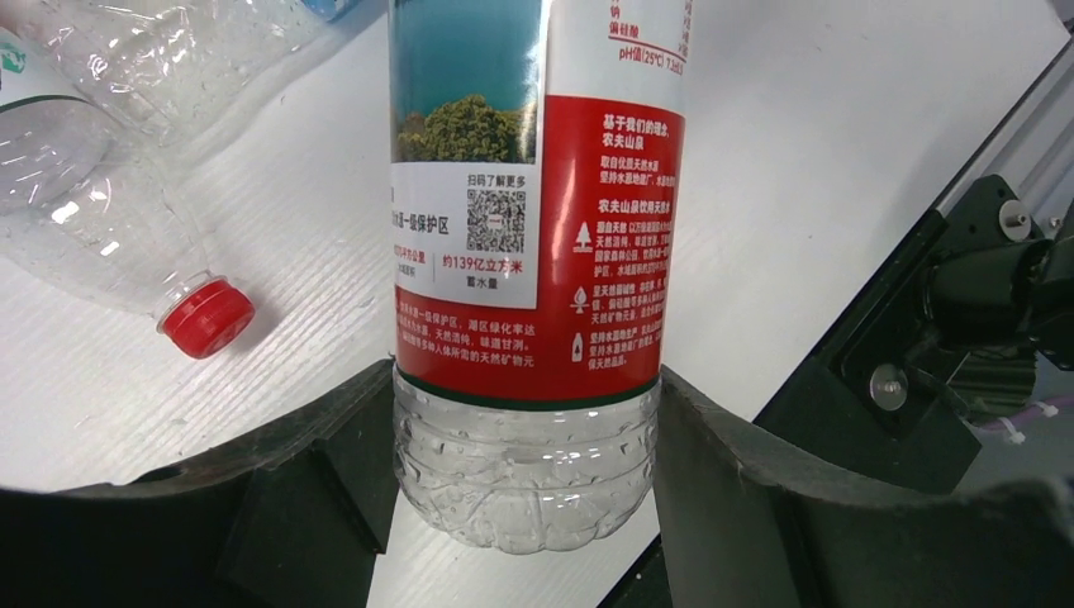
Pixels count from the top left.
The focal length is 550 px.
1. I want to know how far the red label is from the camera.
About 10.6 cm.
2. camera to the barcode distance pls
About 9.9 cm.
3. What would you say the width of the barcode is?
About 1.1 cm.
4. how wide would u say the red cap is
About 3.1 cm.
5. Give me the depth of the red cap.
About 21.9 cm.
